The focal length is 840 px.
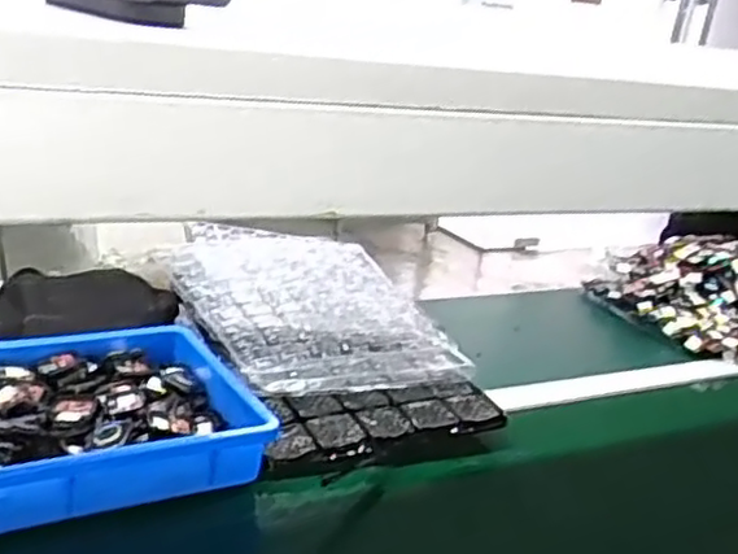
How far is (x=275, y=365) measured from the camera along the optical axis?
0.806m

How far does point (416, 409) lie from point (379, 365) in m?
0.069

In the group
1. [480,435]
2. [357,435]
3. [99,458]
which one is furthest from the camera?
[480,435]

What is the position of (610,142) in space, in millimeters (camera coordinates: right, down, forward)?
(289, -161, 1044)

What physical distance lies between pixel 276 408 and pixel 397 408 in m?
0.128

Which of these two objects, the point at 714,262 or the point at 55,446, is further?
the point at 714,262

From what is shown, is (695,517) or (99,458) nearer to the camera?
(99,458)

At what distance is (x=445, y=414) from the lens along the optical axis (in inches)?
34.78

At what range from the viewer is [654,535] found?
47.50 inches

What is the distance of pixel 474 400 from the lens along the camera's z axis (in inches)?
35.94

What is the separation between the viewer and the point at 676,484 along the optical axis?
1.202 m

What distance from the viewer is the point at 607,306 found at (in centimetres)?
134.9

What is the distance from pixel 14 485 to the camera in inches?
25.00

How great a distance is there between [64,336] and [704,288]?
926 millimetres

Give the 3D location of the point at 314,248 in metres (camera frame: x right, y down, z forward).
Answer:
(-0.073, -0.038, 1.125)

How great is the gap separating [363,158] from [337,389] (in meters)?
0.693

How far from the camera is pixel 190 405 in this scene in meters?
0.805

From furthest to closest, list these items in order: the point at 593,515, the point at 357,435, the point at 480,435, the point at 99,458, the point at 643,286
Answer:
the point at 643,286
the point at 593,515
the point at 480,435
the point at 357,435
the point at 99,458

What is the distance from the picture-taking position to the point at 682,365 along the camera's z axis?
4.048ft

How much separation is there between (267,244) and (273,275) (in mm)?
117

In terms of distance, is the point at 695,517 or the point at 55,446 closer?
the point at 55,446

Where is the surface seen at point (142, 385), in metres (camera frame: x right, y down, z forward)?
(-0.222, 0.107, 0.810)

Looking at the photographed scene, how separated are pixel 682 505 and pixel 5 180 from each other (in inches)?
44.87
